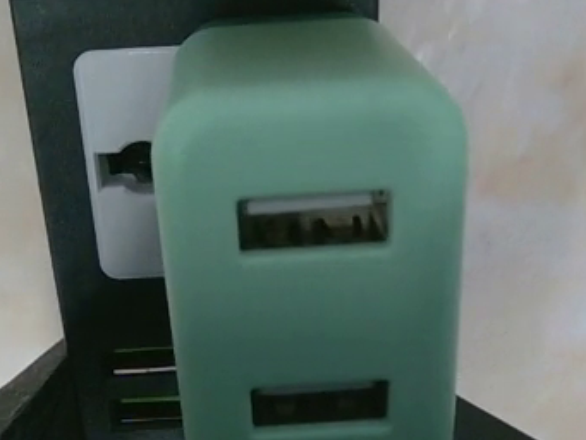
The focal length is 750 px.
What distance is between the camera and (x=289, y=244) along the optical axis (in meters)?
0.077

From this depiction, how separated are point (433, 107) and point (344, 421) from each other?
36 millimetres

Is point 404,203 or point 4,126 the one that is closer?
point 404,203

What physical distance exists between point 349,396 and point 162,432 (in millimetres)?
48

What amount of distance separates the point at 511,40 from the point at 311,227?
0.250ft

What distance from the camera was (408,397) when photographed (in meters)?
0.083

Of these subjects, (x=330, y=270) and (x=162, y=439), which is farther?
(x=162, y=439)

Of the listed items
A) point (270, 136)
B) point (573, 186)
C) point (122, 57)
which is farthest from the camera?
point (573, 186)

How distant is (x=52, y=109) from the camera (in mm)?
100

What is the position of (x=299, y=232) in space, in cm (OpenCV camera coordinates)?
(0.1, 0.1, 7.7)

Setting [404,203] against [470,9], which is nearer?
[404,203]

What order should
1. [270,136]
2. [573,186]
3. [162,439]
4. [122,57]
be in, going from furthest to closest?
[573,186], [162,439], [122,57], [270,136]

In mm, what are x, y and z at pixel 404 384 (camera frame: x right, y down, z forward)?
(12, 18, 82)

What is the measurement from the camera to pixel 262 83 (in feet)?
0.242

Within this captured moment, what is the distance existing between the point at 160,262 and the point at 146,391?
0.023m

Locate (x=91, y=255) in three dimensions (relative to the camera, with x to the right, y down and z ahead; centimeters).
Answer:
(-3.0, 0.5, 10.8)

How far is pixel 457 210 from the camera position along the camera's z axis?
7.7cm

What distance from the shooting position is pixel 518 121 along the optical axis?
0.462 ft

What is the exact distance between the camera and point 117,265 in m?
0.109

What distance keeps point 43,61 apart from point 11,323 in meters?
0.070

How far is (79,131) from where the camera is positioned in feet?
0.334

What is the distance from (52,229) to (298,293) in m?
0.046

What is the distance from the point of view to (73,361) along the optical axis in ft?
0.372
